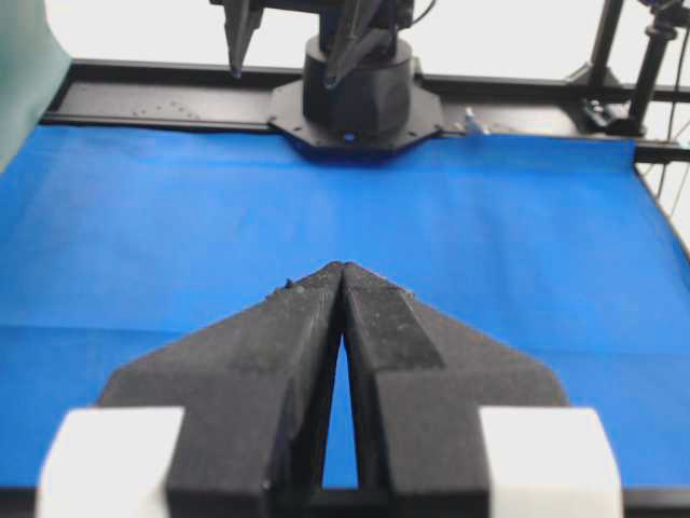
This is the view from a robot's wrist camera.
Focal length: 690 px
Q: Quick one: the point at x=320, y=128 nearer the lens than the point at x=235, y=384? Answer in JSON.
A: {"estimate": false}
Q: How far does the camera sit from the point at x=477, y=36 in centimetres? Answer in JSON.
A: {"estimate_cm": 104.8}
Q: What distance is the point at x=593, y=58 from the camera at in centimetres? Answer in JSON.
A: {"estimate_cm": 87.7}
